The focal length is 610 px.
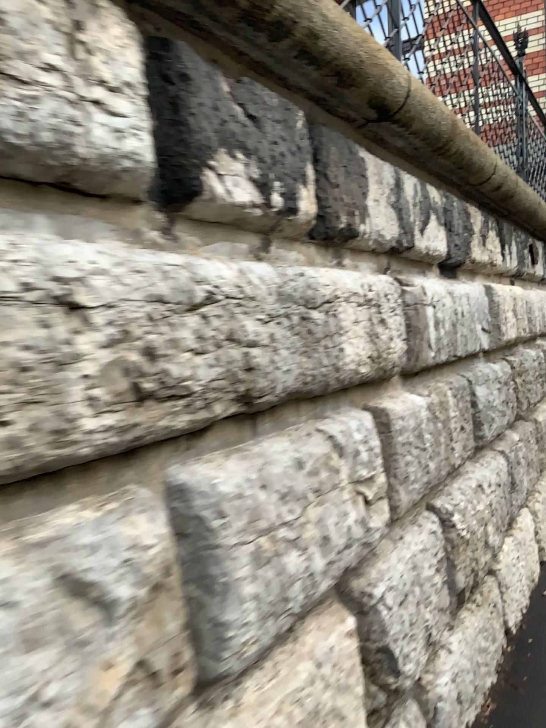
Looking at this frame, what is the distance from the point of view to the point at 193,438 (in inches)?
48.7

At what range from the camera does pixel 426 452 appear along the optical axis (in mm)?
2197

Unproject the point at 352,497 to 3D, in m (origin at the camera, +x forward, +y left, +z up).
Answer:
(1.60, -0.21, -0.37)

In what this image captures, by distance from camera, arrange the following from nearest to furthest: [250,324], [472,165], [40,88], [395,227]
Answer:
1. [40,88]
2. [250,324]
3. [395,227]
4. [472,165]

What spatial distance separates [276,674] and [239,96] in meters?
1.25

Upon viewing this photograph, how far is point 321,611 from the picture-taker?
1.48 m

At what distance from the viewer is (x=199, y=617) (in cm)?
109

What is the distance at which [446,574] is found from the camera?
222cm

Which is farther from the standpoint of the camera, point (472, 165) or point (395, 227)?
point (472, 165)

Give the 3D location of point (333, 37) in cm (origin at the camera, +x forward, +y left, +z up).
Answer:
(147, -15, 77)

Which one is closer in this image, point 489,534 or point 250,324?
point 250,324

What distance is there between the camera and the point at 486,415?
2.98 meters

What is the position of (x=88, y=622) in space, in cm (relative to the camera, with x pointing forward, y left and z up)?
(83, 25, -36)

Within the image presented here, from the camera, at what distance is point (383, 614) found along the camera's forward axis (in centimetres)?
172

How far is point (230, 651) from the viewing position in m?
1.13

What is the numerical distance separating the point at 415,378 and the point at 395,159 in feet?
2.74

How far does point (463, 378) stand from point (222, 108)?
1792mm

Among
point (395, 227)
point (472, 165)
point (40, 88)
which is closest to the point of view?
point (40, 88)

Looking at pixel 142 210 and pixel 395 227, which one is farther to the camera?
pixel 395 227

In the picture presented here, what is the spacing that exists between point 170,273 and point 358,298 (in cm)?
81

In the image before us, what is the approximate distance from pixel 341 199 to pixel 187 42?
698mm

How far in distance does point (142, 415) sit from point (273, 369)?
402 millimetres

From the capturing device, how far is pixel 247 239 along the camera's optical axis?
1470 mm
